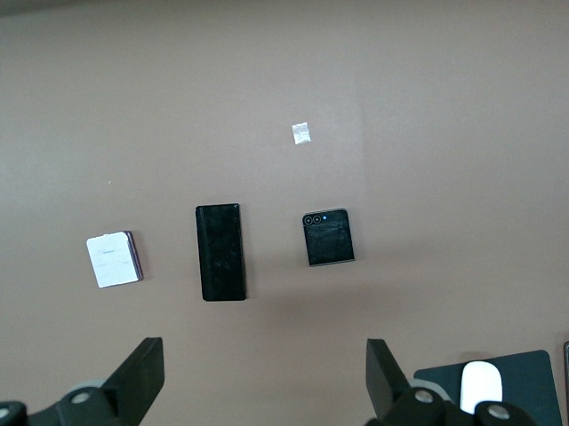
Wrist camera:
Prompt: If I'm looking through this camera, how far away is the white mouse at x=480, y=382, in metres? Reply in plain English.
Response: That's 0.526 m.

Prompt: Give me the depth of the slab at x=221, y=252. (Unit: metres) Reply in plain English.
Response: Somewhere near 0.554 m.

Prompt: For the log: distance between the white mouse at x=480, y=382 and the slab at x=221, y=252, in metres? Reply in plain English.
Response: Approximately 0.450 m.

